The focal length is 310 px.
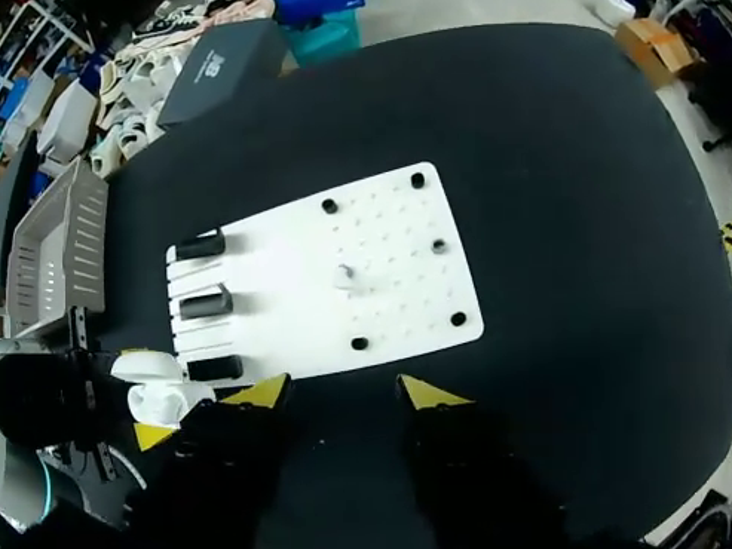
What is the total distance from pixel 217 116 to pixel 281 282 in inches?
9.87

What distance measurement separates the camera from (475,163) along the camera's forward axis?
0.873ft

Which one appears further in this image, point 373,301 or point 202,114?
point 202,114

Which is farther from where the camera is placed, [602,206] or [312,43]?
[312,43]

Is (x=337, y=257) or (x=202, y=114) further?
(x=202, y=114)

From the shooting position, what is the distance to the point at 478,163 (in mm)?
266

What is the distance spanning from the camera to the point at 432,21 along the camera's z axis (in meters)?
1.183

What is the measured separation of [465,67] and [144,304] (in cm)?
47.1

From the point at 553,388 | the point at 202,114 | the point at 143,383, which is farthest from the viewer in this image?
the point at 202,114

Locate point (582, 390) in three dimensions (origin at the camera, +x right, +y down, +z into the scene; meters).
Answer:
(0.195, 0.106, 0.218)

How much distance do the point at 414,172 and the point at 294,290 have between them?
5.86 inches

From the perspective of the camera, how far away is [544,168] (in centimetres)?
25.3

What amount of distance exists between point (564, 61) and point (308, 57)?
3.057 ft

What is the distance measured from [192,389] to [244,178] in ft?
0.791

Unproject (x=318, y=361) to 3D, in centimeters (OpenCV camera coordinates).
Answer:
(-3.9, 7.4, 25.6)

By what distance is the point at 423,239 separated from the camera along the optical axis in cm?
25.6

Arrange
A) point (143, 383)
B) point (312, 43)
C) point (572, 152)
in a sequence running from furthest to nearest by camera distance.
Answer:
point (312, 43)
point (572, 152)
point (143, 383)

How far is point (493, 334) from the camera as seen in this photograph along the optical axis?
0.792ft

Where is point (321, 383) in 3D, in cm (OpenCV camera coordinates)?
(-3.8, 9.6, 26.0)

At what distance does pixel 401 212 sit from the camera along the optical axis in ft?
0.862

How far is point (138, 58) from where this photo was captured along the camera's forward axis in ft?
2.081

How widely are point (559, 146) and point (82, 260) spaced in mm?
593

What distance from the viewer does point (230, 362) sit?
231mm
